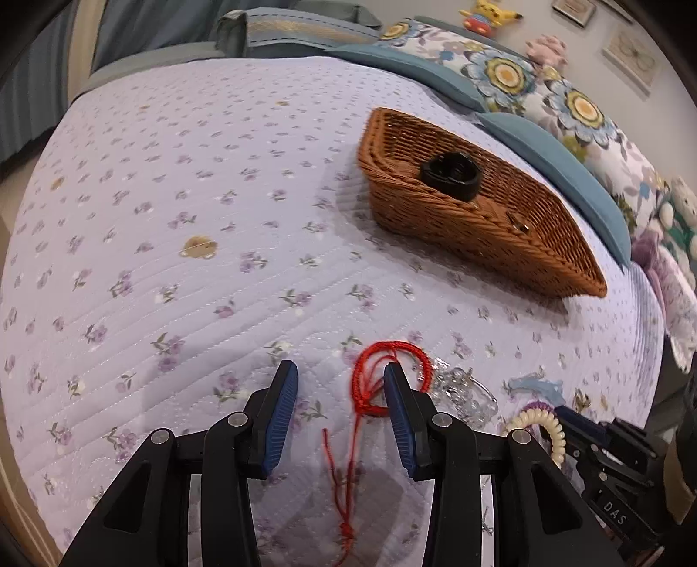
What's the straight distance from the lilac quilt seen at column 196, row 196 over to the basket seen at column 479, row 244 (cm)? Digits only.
21.9
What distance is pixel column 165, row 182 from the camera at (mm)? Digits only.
167
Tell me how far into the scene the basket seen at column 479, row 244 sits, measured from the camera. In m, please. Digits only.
0.190
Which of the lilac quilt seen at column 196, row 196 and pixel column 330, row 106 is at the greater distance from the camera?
pixel column 330, row 106
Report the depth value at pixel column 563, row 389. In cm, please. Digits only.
16.5
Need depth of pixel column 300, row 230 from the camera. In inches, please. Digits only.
6.9
